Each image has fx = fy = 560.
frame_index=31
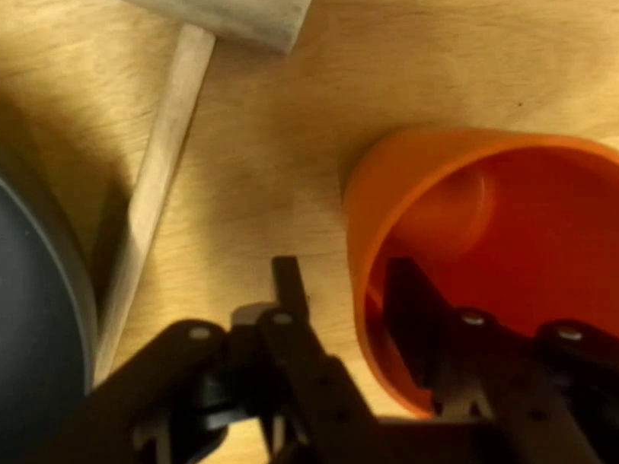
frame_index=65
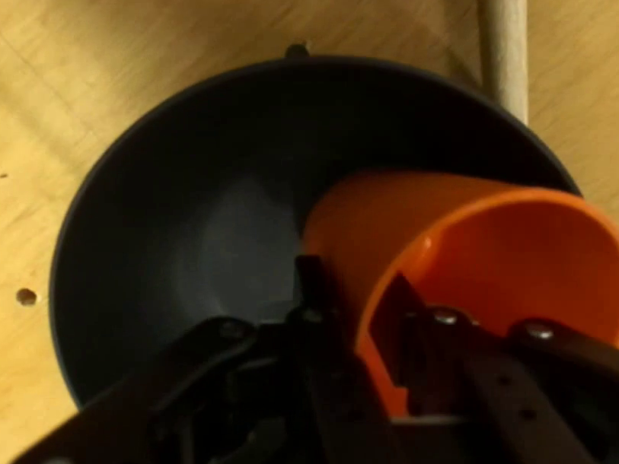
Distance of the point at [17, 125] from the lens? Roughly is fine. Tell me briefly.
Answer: The camera is 215 mm from the point at [17, 125].
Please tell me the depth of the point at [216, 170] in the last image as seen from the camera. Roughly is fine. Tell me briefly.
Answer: Roughly 213 mm.
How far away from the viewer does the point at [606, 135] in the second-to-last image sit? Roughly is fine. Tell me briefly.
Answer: It's roughly 215 mm from the lens.
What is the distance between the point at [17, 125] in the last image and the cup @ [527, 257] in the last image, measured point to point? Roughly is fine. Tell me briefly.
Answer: It comes to 197 mm.
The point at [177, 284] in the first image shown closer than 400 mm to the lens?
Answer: Yes.
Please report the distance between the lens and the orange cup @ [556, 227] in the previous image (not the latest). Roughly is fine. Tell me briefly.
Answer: It's about 181 mm away.
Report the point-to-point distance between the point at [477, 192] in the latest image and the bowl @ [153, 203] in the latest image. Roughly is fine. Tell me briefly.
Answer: Close to 113 mm.
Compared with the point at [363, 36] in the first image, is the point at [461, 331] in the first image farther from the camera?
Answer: No.
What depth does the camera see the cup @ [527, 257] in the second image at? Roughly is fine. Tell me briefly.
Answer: Its depth is about 193 mm.
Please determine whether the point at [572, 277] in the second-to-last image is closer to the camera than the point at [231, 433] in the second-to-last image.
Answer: Yes.
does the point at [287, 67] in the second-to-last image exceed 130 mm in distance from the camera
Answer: Yes.
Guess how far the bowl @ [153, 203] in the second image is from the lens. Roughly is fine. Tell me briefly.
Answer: I'd say 199 mm.
